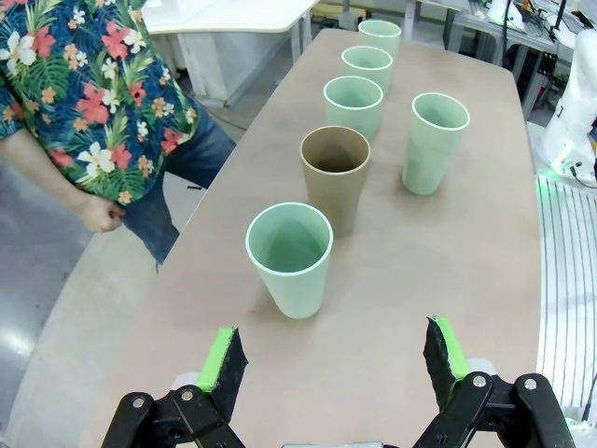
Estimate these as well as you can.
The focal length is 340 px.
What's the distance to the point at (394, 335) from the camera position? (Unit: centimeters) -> 43.6
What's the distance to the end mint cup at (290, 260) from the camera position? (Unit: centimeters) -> 44.7
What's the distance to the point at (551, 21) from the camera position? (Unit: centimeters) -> 145.8
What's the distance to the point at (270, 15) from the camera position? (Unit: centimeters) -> 107.4
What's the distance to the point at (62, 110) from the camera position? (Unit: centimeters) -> 48.3
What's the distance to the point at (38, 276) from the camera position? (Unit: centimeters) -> 155.3
